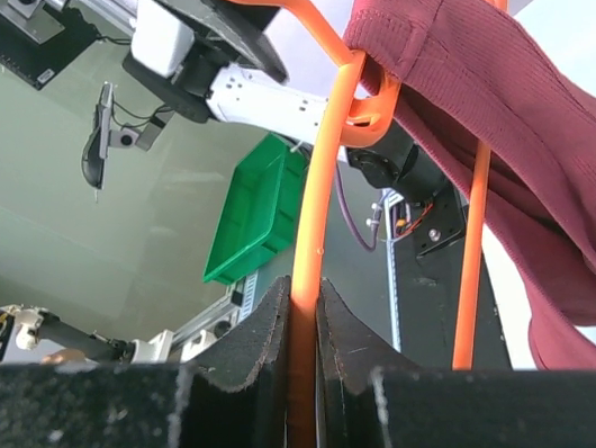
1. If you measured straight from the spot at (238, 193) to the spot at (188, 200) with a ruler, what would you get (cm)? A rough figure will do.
The spot at (238, 193) and the spot at (188, 200) are 56 centimeters apart.
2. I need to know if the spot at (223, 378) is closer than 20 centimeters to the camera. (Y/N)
Y
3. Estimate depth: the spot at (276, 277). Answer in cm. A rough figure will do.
The distance from the camera to the spot at (276, 277) comes out to 82 centimeters.
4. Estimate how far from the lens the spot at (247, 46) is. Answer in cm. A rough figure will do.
The distance from the camera to the spot at (247, 46) is 20 centimeters.
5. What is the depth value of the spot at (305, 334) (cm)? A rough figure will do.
Measured from the camera, the spot at (305, 334) is 11 centimeters away.
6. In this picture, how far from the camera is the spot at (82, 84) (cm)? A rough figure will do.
From the lens, the spot at (82, 84) is about 137 centimeters away.
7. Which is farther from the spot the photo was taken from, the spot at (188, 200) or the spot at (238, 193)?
In terms of distance to the camera, between the spot at (188, 200) and the spot at (238, 193) the larger belongs to the spot at (188, 200).
